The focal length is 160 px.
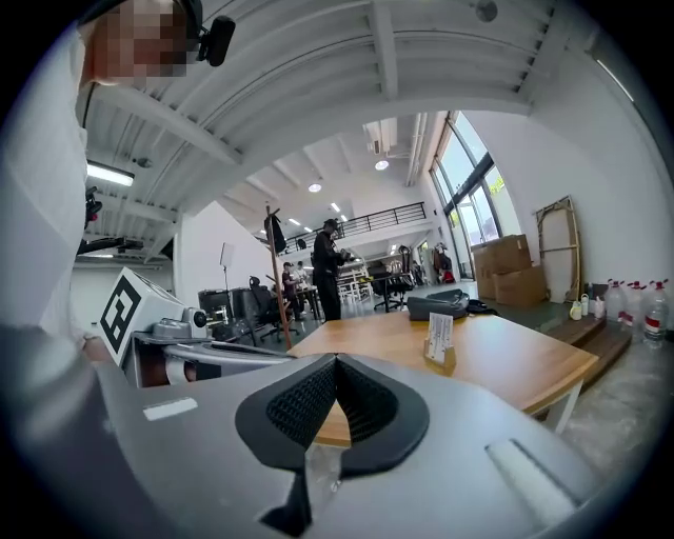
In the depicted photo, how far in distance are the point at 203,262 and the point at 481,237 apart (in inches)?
240.43

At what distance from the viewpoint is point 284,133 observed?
130.5cm

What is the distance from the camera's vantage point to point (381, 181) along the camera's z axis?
5.69m

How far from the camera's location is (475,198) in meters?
2.98

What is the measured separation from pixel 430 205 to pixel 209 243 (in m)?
6.84

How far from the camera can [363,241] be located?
6253mm

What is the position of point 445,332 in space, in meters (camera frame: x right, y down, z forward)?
(0.293, 0.155, 0.373)

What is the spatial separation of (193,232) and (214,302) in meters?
1.30

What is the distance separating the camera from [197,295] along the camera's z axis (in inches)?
84.12

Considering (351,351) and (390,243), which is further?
(390,243)

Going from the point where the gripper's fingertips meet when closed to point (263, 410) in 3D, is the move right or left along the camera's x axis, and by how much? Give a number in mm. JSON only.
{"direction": "left", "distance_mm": 22}

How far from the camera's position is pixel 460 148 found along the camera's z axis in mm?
2677

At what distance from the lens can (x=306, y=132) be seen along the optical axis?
1.28 m

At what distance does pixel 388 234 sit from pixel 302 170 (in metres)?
4.01

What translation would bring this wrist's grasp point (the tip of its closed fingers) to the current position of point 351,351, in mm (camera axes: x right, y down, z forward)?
(58, 255, 503)

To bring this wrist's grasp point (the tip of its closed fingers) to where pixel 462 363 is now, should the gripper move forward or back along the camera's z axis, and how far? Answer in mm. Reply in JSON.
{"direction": "forward", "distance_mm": 232}

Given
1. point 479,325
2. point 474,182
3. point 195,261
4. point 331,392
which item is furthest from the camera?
point 474,182

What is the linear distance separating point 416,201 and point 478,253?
4602mm

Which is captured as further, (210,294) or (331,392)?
(210,294)

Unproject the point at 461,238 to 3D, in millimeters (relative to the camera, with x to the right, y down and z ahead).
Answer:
(3783, -1130, 4125)

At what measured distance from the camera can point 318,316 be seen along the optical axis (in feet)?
12.05

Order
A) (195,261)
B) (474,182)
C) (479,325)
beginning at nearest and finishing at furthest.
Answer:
(479,325) < (195,261) < (474,182)

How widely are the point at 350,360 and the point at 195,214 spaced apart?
10.616ft

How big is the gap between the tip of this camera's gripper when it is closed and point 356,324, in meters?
0.93

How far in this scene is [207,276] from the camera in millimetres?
2454

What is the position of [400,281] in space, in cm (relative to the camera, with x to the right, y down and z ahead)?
(110.2, 11.5, 271.9)

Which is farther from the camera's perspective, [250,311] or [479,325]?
[250,311]
